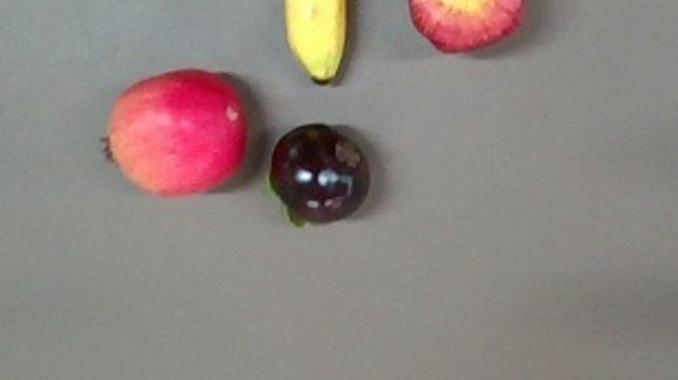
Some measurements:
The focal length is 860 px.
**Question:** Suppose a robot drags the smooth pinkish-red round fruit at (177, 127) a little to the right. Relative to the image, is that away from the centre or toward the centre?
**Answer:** toward the centre

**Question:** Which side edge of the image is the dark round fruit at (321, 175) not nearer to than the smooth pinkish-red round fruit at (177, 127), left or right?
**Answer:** left

